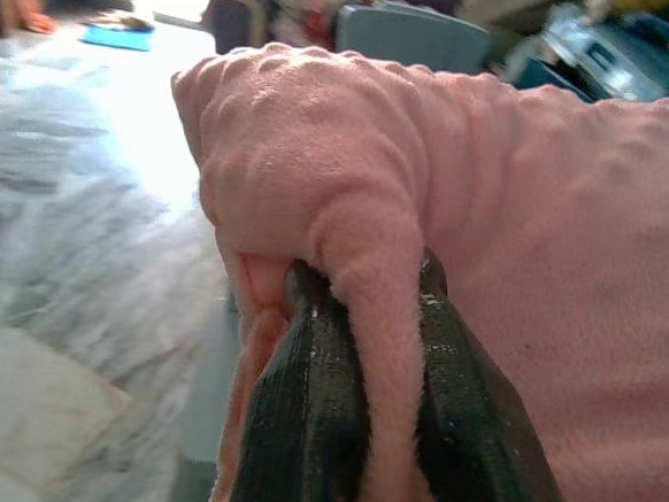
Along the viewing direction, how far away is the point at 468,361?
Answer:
61 mm
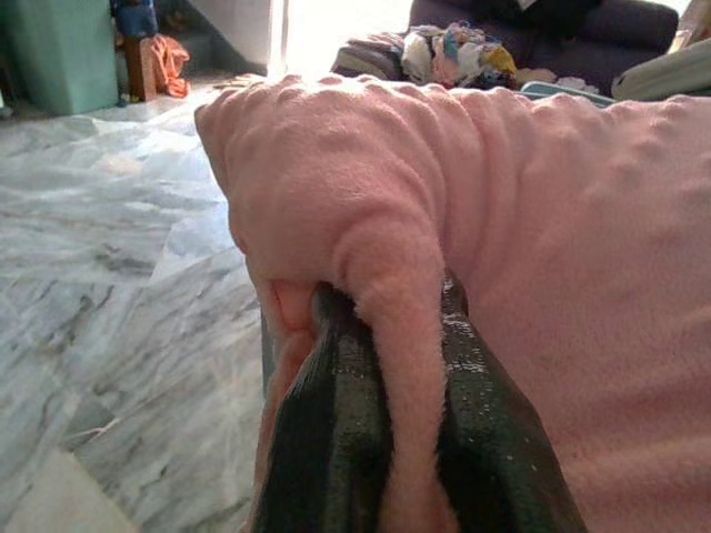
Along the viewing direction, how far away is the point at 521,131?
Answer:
136 mm
